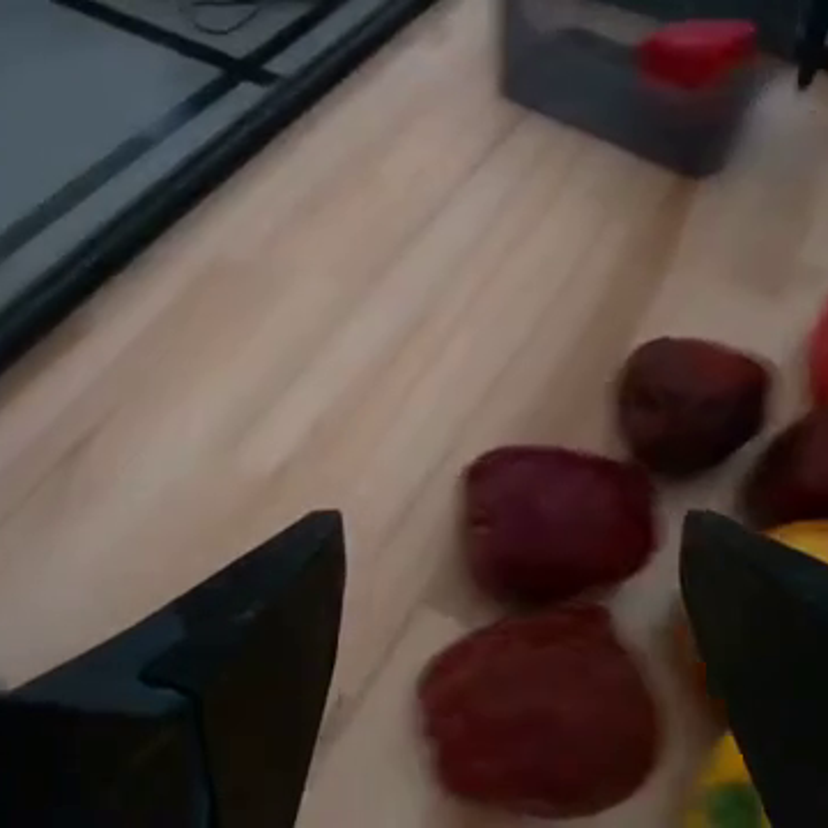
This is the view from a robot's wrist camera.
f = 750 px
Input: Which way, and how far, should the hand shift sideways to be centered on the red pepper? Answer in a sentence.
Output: The left/right displacement of the red pepper relative to the tool tip is 5.2 inches to the right.
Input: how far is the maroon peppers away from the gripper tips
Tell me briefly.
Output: The maroon peppers lie roughly 5.9 inches from the fingertips.
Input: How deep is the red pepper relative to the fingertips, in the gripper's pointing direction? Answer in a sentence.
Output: The along-axis distance from the fingertips to the red pepper works out to 15.4 inches.
